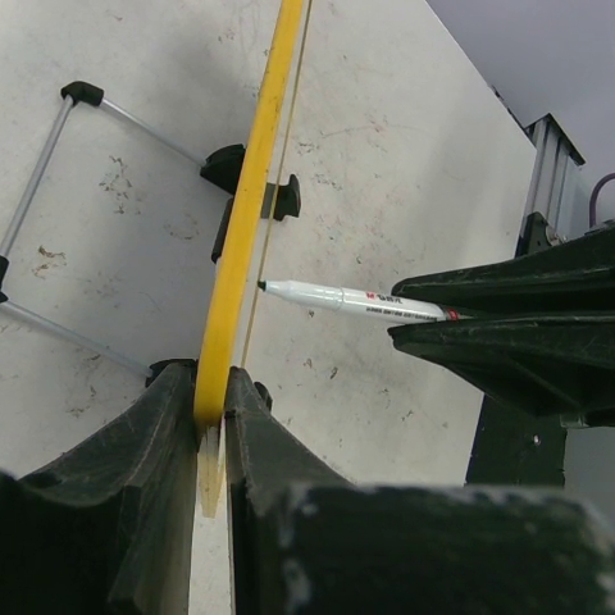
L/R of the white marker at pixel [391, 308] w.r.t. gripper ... Right.
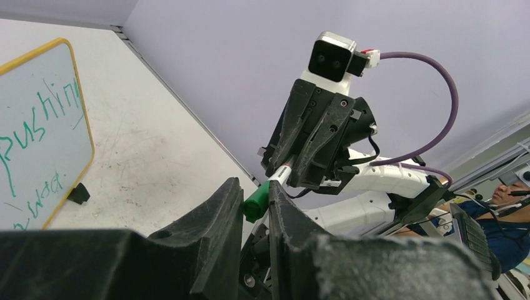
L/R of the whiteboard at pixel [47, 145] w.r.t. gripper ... Left.
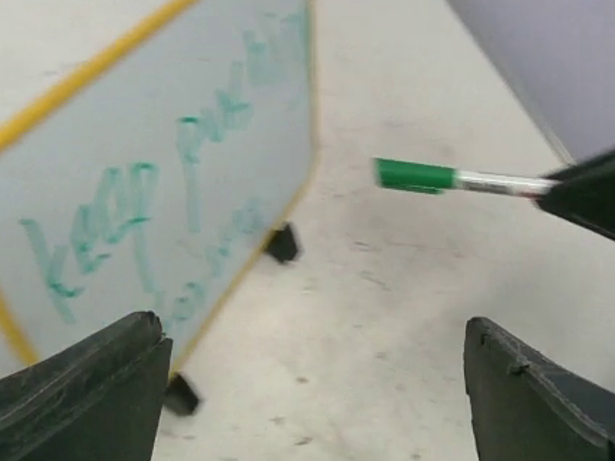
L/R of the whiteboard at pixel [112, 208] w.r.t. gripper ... Left.
